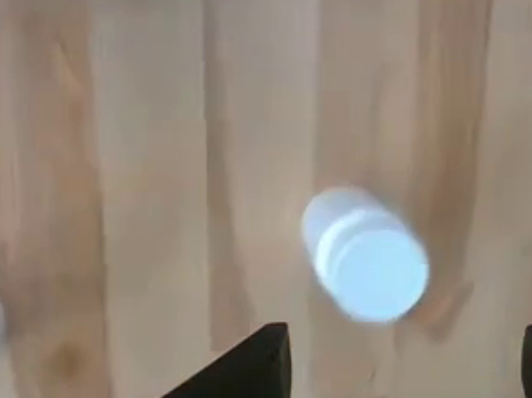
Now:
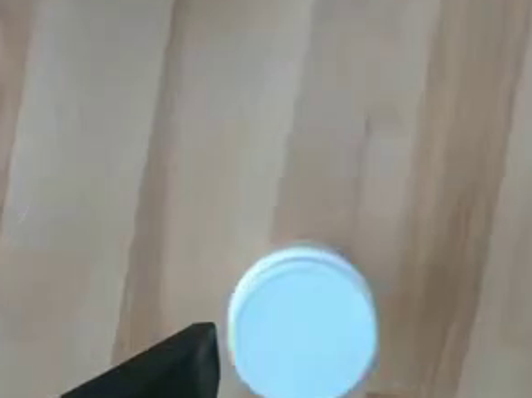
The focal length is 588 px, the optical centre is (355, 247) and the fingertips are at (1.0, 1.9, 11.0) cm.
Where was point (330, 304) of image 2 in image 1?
[395, 253]
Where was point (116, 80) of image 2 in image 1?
[169, 81]
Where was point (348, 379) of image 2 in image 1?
[412, 299]
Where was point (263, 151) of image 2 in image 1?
[297, 115]
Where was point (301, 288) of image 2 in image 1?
[375, 246]
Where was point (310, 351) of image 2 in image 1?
[385, 286]
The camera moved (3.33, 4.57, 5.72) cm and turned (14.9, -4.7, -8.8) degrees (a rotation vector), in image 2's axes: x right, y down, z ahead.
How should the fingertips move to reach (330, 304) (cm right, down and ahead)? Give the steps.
In image 1: (395, 253)
Lens distortion: small
Corrected for the turn = (395, 253) rotated by (-14.9, 4.7, 8.8) degrees = (433, 420)
Disparity in y = 420 - 304 = 116 px
Pixels from centre = 420 - 247 = 173 px
Depth = (focal length * move down - pixels from centre * move ahead) / disparity = (588 * 4.57 - 173 * 5.72) / 116 = (2687.16 - 989.56) / 116 = 1697.6 / 116 = 14.6 cm
Right of the camera = (x - centre x) * depth / focal length = (330 - 355) * 14.6 / 588 = -0.6 cm
Down from the camera = (y - centre y) * depth / focal length = (304 - 247) * 14.6 / 588 = 1.4 cm
Offset = (right, down, depth) - fingertips = (-0.6, 1.4, 14.6) - (1.0, 1.9, 11.0) = (-1.6, -0.5, 3.6) cm
If I closed now, would that point be between the fingertips? no
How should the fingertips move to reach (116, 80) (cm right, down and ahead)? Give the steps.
In image 1: (169, 81)
Lens distortion: small
Corrected for the turn = (169, 81) rotated by (-14.9, 4.7, 8.8) degrees = (242, 218)
Disparity in y = 218 - 80 = 138 px
Pixels from centre = 218 - 247 = -29 px
Depth = (focal length * move down - pixels from centre * move ahead) / disparity = (588 * 4.57 - (-29) * 5.72) / 138 = (2687.16 - (-165.88)) / 138 = 2853.04 / 138 = 20.7 cm
Right of the camera = (x - centre x) * depth / focal length = (116 - 355) * 20.7 / 588 = -8.4 cm
Down from the camera = (y - centre y) * depth / focal length = (80 - 247) * 20.7 / 588 = -5.9 cm
Offset = (right, down, depth) - fingertips = (-8.4, -5.9, 20.7) - (1.0, 1.9, 11.0) = (-9.4, -7.8, 9.7) cm
If I closed now, would that point be between the fingertips? no
